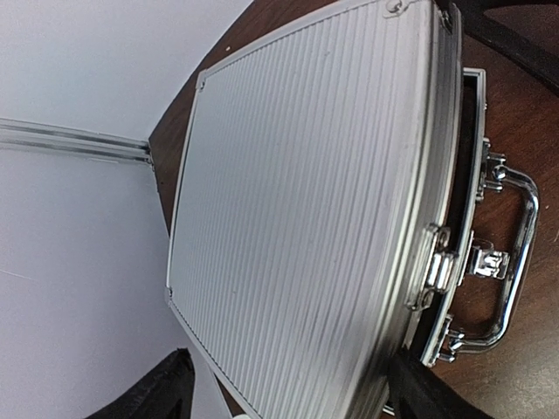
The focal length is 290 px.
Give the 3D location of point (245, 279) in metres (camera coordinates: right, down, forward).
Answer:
(-0.020, 0.030, 0.138)

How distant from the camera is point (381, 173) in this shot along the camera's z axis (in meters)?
0.084

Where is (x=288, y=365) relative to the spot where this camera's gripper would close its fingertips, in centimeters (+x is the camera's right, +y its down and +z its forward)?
(-0.1, 0.7, 1.5)

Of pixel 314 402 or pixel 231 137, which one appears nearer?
pixel 314 402

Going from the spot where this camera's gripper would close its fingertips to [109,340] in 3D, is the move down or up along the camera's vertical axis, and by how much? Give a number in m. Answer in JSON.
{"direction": "down", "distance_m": 0.096}

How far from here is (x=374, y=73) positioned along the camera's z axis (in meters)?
0.086

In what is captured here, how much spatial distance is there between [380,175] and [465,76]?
0.326 ft

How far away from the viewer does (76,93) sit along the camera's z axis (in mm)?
312

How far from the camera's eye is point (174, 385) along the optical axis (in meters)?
0.077

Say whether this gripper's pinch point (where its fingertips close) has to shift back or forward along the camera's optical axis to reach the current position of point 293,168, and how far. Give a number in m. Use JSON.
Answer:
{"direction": "forward", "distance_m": 0.023}

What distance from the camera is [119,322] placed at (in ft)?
1.024

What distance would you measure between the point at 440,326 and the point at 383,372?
0.212 ft

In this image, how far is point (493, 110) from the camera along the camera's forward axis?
14.4 cm

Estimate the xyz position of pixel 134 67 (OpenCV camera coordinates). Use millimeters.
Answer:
(-207, -203, 326)

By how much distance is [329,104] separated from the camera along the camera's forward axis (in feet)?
0.336

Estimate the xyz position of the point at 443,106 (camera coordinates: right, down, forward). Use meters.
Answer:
(0.048, -0.034, 0.077)

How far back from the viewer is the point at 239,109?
15.7cm

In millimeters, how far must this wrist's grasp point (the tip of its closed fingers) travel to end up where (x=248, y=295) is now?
48

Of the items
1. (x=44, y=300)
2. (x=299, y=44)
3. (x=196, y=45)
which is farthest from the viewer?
(x=196, y=45)

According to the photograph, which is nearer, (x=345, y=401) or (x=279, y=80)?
(x=345, y=401)

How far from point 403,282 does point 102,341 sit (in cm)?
35.1

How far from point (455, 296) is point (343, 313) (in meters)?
0.105

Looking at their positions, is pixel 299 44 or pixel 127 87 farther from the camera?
pixel 127 87

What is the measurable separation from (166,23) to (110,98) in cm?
14.1

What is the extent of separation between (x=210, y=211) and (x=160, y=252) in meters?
0.287

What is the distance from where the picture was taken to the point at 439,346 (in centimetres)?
12.9

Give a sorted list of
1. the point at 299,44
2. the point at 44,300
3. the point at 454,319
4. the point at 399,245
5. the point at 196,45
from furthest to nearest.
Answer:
the point at 196,45
the point at 44,300
the point at 454,319
the point at 299,44
the point at 399,245
